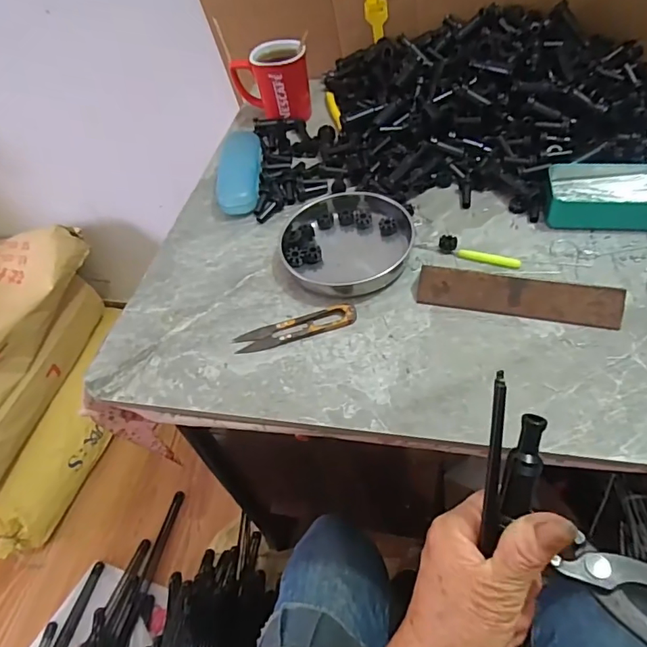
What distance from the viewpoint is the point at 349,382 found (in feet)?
1.433

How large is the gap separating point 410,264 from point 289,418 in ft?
0.699

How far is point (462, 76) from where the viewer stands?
2.119 feet

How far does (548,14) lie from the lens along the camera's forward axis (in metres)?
0.665

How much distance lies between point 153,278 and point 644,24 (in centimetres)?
75.3

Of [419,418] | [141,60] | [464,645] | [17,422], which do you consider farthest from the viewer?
[141,60]

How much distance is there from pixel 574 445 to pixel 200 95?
1810mm

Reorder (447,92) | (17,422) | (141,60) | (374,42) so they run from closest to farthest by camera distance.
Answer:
1. (447,92)
2. (374,42)
3. (17,422)
4. (141,60)

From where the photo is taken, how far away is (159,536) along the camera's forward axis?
3.910 feet

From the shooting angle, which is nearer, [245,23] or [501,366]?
[501,366]

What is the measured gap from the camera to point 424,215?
22.25 inches

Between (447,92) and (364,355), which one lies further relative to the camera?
(447,92)

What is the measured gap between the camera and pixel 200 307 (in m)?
0.520

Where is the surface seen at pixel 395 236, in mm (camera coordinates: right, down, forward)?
(82, -98, 551)

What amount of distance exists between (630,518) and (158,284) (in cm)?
106.7

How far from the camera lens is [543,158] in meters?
0.556

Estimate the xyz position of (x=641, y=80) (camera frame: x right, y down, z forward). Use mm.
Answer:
(412, -315, 616)

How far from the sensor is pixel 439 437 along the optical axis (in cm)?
39.6

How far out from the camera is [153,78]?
171.4 centimetres

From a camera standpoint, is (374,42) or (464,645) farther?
(374,42)

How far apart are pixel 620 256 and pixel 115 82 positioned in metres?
1.682

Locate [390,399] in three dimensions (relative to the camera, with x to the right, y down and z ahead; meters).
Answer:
(0.058, 0.066, 0.422)

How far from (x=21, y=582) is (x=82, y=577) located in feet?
0.548
